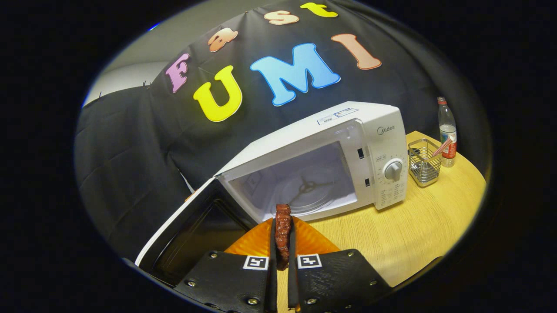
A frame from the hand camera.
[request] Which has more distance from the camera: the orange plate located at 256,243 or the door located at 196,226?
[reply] door
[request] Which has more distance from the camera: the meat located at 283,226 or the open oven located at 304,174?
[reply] open oven
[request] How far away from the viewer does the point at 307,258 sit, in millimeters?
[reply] 64
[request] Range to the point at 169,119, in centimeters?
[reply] 71
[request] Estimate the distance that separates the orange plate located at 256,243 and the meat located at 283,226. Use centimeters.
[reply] 3
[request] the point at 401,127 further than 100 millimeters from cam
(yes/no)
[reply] Yes
